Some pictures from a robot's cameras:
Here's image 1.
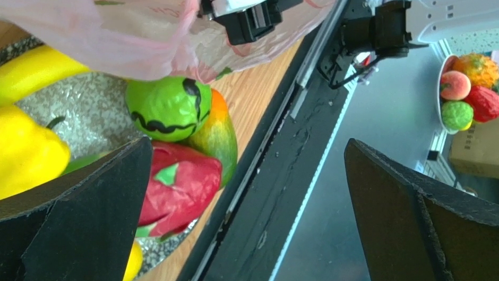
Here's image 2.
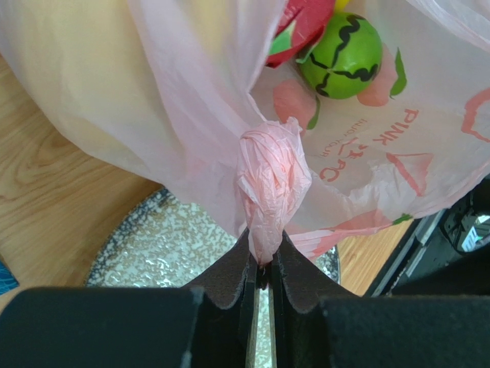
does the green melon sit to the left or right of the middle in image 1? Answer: left
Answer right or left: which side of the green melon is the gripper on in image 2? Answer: left
